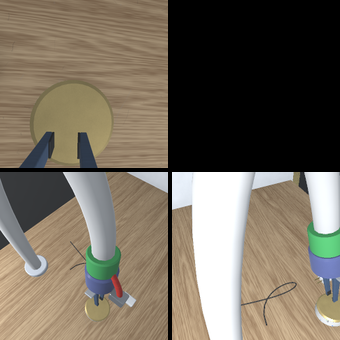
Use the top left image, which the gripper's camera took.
Give an estimate of the distance between the can located at (71,117) and pixel (128,61). No need to be exact.
approx 4 inches
What distance is there between pixel (116,53) and pixel (153,25)? No need to be exact.
They're about 3 inches apart.
How far is pixel (52,162) to pixel (60,60)? No need to be exact.
The distance is about 5 inches.
Estimate the camera's range to pixel (60,60). No need to be exact.
It's about 7 inches away.
How far is pixel (52,162) from me, looking through this camera? No need to be exact.
It's roughly 7 inches from the lens.
